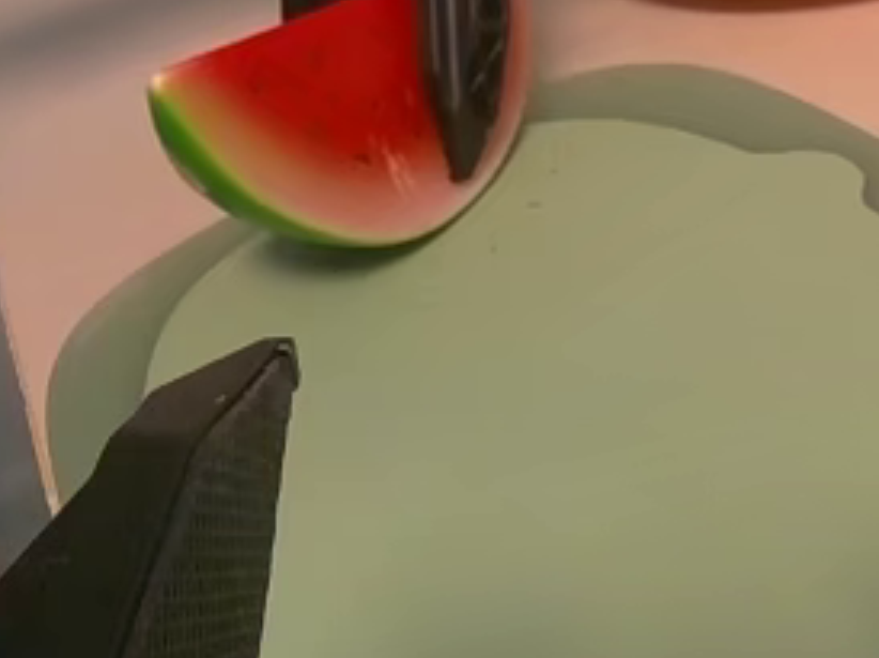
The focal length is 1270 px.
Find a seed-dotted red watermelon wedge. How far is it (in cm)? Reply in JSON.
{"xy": [303, 123], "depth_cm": 30.7}
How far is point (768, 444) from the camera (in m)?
0.252
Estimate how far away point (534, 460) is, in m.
0.263
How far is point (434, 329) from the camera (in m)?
0.302
